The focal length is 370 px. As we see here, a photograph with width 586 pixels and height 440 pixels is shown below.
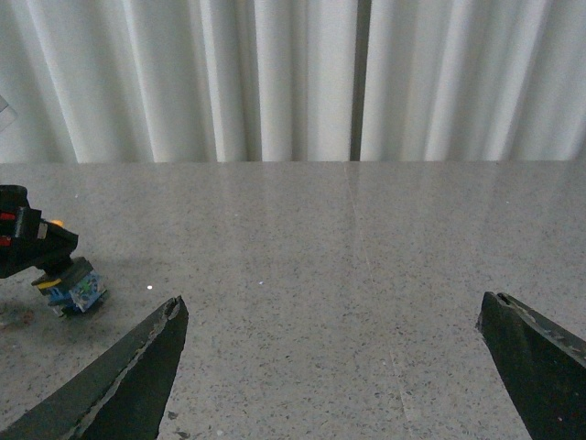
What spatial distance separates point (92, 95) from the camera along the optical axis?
25.03 inches

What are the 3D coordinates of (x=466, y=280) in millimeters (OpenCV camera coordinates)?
(173, 56, 362)

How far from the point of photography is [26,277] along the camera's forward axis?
0.372 metres

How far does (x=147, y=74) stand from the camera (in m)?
0.598

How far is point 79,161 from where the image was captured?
67.3cm

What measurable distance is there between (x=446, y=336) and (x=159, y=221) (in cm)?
35.9

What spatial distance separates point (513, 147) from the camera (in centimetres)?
66.7

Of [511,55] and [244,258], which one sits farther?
[511,55]

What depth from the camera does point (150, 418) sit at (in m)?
0.080

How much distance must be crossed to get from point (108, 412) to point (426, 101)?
2.173 ft

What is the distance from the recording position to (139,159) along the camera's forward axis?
721mm

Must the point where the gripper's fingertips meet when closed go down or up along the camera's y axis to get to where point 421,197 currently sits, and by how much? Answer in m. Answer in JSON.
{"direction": "up", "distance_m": 0.061}

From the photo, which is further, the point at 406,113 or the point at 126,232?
the point at 406,113

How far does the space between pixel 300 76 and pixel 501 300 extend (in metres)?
0.593

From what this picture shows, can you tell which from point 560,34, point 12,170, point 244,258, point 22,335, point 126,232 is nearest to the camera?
point 22,335

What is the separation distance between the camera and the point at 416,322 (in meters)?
0.312

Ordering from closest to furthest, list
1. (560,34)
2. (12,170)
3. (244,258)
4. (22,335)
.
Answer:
(22,335), (244,258), (560,34), (12,170)

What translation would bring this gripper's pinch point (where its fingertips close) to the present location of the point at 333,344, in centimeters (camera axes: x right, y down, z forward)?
(2.5, 7.3, 19.1)

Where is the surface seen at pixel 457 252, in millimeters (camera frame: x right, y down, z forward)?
(182, 31, 404)

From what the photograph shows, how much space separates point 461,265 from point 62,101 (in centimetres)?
67.2

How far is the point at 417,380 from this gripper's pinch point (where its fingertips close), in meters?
0.203

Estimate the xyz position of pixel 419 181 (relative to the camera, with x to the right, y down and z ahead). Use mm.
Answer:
(202, -69, 580)

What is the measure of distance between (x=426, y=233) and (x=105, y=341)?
355 millimetres

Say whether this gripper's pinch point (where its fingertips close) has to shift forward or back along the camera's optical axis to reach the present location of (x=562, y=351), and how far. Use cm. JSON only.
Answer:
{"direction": "back", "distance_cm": 2.8}

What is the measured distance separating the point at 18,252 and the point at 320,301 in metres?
0.240

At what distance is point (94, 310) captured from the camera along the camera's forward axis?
32.7 cm

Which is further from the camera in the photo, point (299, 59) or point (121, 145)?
point (121, 145)
